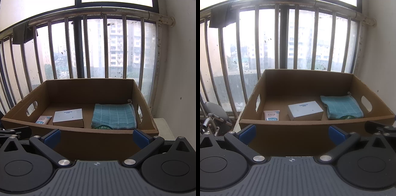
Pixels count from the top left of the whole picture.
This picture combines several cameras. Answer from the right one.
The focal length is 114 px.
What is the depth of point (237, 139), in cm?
7.8
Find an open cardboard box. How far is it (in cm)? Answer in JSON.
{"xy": [307, 81], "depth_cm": 43.3}
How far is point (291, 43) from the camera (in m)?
0.65
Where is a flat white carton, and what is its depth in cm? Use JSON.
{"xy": [305, 110], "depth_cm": 33.6}
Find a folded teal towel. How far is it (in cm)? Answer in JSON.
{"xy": [342, 107], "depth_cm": 38.5}
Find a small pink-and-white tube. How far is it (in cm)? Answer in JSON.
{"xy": [271, 115], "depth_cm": 34.3}
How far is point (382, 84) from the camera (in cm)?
59.8
